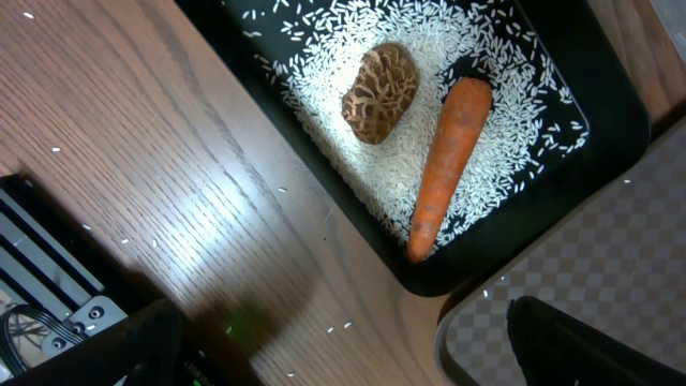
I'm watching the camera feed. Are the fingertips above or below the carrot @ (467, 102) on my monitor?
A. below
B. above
A
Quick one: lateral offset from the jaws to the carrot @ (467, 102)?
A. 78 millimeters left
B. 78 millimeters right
B
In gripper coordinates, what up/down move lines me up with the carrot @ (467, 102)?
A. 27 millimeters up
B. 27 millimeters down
A
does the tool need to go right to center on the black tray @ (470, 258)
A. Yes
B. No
A
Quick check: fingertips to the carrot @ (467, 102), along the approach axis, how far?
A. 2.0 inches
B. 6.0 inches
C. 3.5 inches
B
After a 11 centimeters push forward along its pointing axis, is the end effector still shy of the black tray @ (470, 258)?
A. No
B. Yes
B
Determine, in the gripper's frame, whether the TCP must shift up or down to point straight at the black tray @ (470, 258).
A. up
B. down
B
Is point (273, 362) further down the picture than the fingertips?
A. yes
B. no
A
